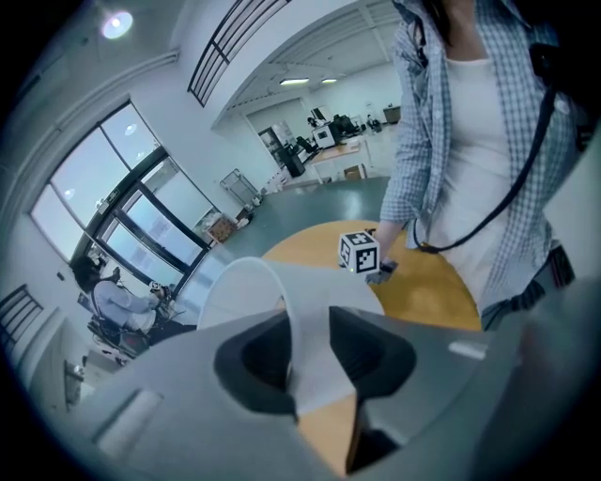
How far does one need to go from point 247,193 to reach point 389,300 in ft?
12.468

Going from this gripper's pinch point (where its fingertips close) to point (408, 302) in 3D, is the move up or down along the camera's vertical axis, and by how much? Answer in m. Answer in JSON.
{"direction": "down", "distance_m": 0.124}

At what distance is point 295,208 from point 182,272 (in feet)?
10.389

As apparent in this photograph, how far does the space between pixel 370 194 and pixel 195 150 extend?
144.43 inches

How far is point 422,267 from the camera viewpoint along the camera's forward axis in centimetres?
36.0

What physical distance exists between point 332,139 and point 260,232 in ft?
7.281

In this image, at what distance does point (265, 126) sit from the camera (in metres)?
3.444

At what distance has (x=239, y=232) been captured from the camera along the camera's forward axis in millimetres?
2953

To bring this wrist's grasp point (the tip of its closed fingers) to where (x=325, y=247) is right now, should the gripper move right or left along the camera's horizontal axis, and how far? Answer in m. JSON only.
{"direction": "right", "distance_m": 0.076}

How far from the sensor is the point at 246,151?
3.180 meters

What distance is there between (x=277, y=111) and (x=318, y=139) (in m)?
2.619

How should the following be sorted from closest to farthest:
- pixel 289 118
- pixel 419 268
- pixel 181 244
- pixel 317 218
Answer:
pixel 419 268 → pixel 317 218 → pixel 181 244 → pixel 289 118

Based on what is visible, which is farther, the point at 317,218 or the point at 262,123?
the point at 262,123

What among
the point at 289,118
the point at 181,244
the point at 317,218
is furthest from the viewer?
the point at 289,118

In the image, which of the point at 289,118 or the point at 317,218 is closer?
the point at 317,218

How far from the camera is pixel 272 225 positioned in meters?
2.462

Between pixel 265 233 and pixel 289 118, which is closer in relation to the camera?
pixel 265 233

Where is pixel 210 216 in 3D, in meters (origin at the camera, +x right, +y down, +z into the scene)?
(-2.343, -0.562, 3.076)

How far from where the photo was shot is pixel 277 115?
3.586m

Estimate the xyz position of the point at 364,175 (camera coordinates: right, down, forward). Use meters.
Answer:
(0.998, -1.091, 2.180)

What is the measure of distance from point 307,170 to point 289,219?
2044mm

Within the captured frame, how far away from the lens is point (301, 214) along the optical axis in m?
2.266

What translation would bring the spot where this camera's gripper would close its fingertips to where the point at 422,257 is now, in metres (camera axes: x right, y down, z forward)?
(0.363, 0.006, 0.266)

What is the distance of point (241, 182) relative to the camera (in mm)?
3266

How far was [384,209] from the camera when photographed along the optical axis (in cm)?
29.0

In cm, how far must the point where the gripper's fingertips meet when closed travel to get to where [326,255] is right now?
47.3

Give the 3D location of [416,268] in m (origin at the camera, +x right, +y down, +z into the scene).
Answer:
(0.341, 0.090, 0.367)
